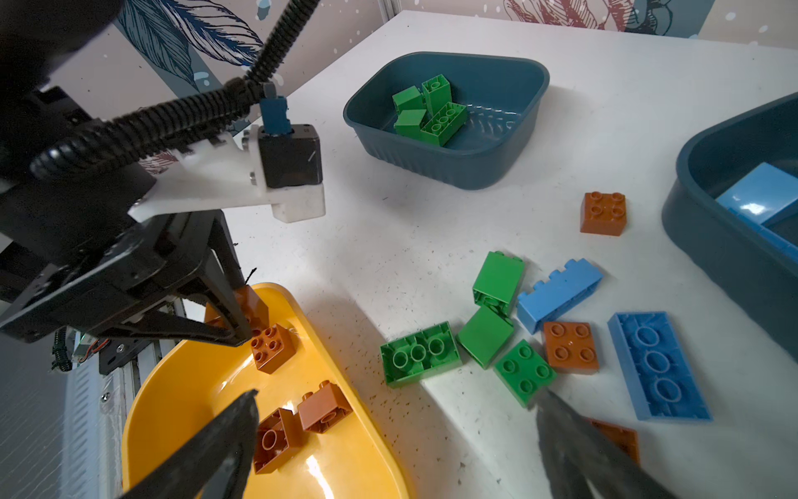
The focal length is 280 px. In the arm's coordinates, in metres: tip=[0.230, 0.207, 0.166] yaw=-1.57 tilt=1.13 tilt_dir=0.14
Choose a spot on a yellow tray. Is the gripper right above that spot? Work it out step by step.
Yellow tray: pixel (345, 463)
Spot straight below the gripper: (452, 440)
Error right in the image ≈ -0.087 m
Error up in the image ≈ -0.012 m
Image right, in the arm's axes = (cos(yaw), sin(yaw)) = (cos(-1.57), sin(-1.57)) = (0.001, -1.000)
Image up, in the arm's axes = (-sin(yaw), cos(yaw)) = (1.000, 0.001)
Move = error right × image right + error up × image up = -0.087 × (0.001, -1.000) + (-0.012) × (1.000, 0.001) = (-0.012, 0.087) m
New position = tip + move = (0.230, 0.207) + (-0.012, 0.087) = (0.218, 0.294) m
Length of the move = √((-0.012)² + 0.087²) = 0.088 m
Lined up (within 0.02 m)? 0.088 ≥ 0.02, so no
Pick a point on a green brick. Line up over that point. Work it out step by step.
Green brick: pixel (525, 373)
Spot straight below the gripper: (452, 440)
Error right in the image ≈ 0.061 m
Error up in the image ≈ 0.036 m
Image right, in the arm's axes = (cos(yaw), sin(yaw)) = (cos(-1.57), sin(-1.57)) = (0.001, -1.000)
Image up, in the arm's axes = (-sin(yaw), cos(yaw)) = (1.000, 0.001)
Move = error right × image right + error up × image up = 0.061 × (0.001, -1.000) + 0.036 × (1.000, 0.001) = (0.036, -0.061) m
New position = tip + move = (0.230, 0.207) + (0.036, -0.061) = (0.266, 0.146) m
Length of the move = √(0.036² + (-0.061)²) = 0.071 m
Lined up already (within 0.02 m)? 0.071 ≥ 0.02, so no
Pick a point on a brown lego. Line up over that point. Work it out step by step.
Brown lego: pixel (602, 208)
Spot straight below the gripper: (452, 440)
Error right in the image ≈ 0.159 m
Error up in the image ≈ 0.158 m
Image right, in the arm's axes = (cos(yaw), sin(yaw)) = (cos(-1.57), sin(-1.57)) = (0.001, -1.000)
Image up, in the arm's axes = (-sin(yaw), cos(yaw)) = (1.000, 0.001)
Move = error right × image right + error up × image up = 0.159 × (0.001, -1.000) + 0.158 × (1.000, 0.001) = (0.158, -0.159) m
New position = tip + move = (0.230, 0.207) + (0.158, -0.159) = (0.388, 0.048) m
Length of the move = √(0.158² + (-0.159)²) = 0.224 m
Lined up already (within 0.02 m)? 0.224 ≥ 0.02, so no
